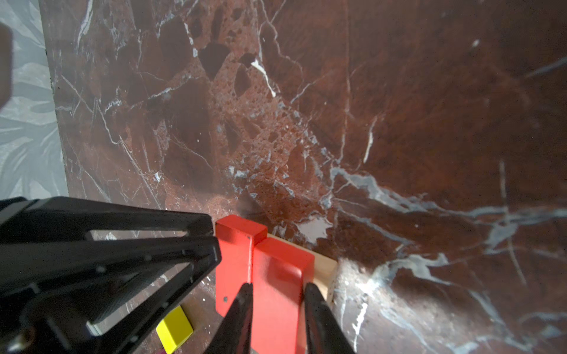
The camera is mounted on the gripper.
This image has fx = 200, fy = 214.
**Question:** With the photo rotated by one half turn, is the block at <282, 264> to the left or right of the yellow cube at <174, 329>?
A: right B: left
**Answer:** B

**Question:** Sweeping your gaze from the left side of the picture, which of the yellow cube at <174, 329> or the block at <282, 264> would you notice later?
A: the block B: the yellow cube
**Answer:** A

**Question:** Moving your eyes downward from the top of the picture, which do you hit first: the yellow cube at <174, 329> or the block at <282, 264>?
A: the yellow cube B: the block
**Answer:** B

